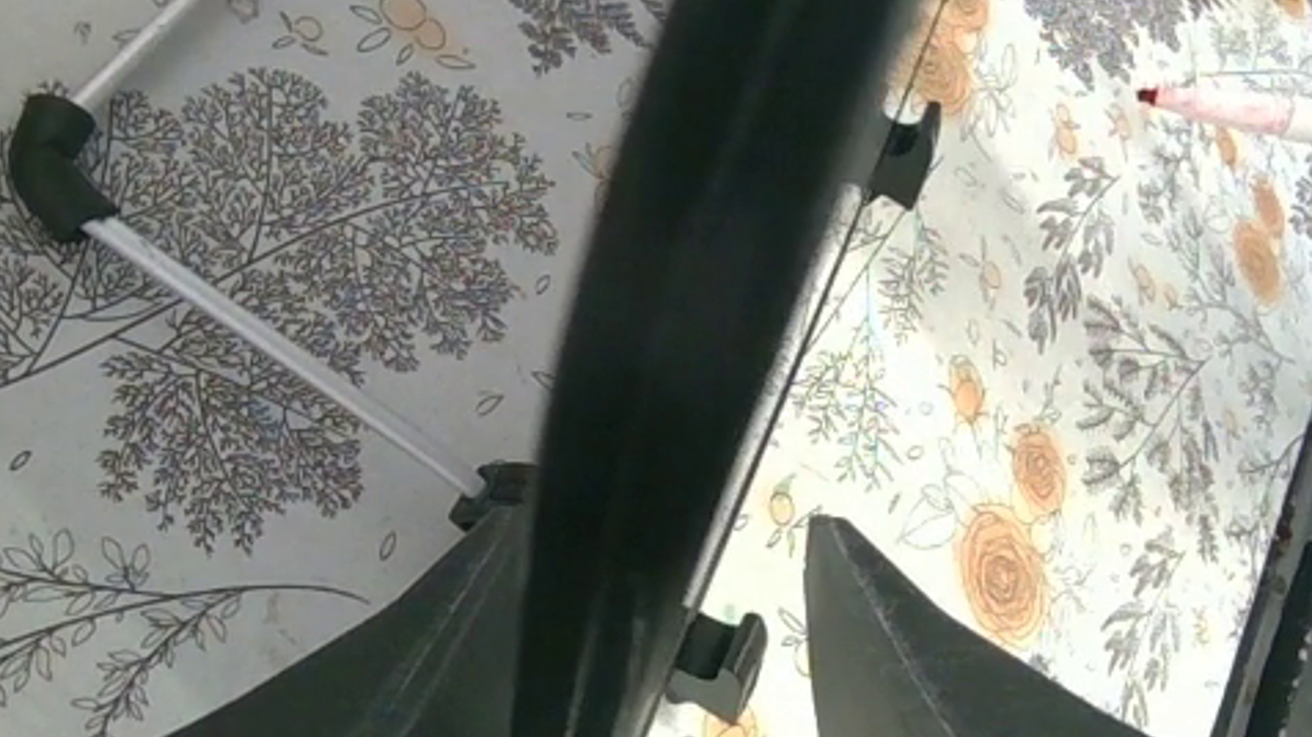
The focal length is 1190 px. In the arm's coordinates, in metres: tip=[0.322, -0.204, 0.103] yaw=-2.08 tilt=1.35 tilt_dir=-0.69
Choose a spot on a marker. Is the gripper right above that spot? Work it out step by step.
Marker: pixel (1307, 119)
Where the gripper would land: (366, 649)
Offset right in the picture: about 0.153 m
Offset up in the picture: about 0.116 m
Picture right, in the arm's axes = (cos(yaw), sin(yaw)) = (cos(-2.08), sin(-2.08)) = (-0.487, -0.873)
Picture up, in the arm's axes = (-sin(yaw), cos(yaw)) = (0.873, -0.487)
Move = offset right * picture right + offset up * picture up = 0.153 * (-0.487, -0.873) + 0.116 * (0.873, -0.487) = (0.027, -0.190) m
Target = tip + move = (0.322, -0.204) + (0.027, -0.190) = (0.349, -0.394) m
Distance to move = sqrt(0.027^2 + (-0.190)^2) = 0.192 m
Lined up (within 0.02 m)? 0.192 >= 0.02, so no
